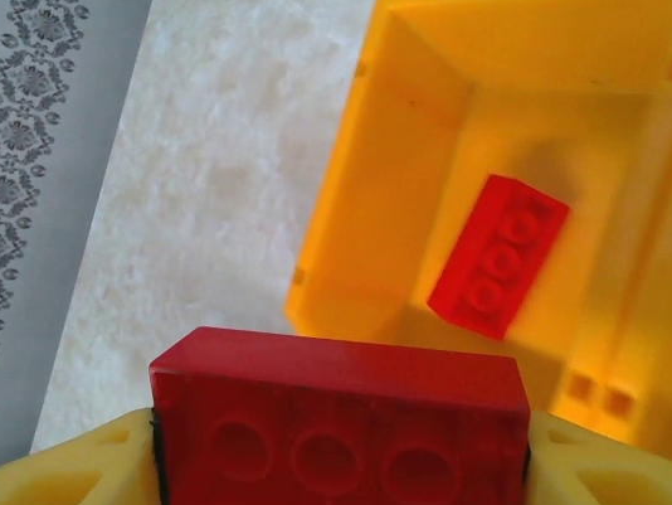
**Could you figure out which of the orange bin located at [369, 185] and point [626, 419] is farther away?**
The orange bin located at [369, 185]

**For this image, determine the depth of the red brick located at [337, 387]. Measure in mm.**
Approx. 78 mm

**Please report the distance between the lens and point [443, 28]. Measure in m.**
Approx. 0.202 m

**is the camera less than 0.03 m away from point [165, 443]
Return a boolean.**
False

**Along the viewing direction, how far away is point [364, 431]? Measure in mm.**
Approx. 78 mm

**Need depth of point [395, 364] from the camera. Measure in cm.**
Approx. 8.6 cm

